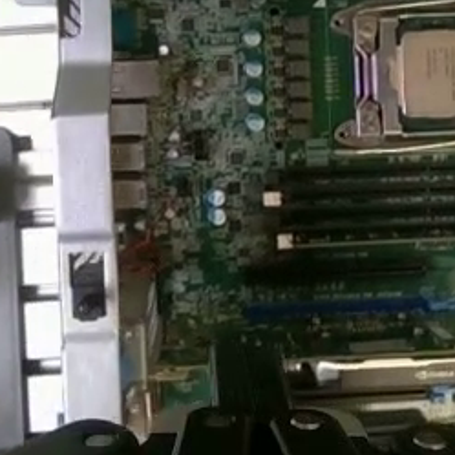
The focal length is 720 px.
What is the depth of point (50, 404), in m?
0.380
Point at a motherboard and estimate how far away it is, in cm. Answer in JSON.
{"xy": [413, 125], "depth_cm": 35.7}
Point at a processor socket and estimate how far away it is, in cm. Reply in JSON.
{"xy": [437, 61], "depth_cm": 35.2}
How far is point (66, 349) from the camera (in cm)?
20.8
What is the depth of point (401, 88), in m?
0.352
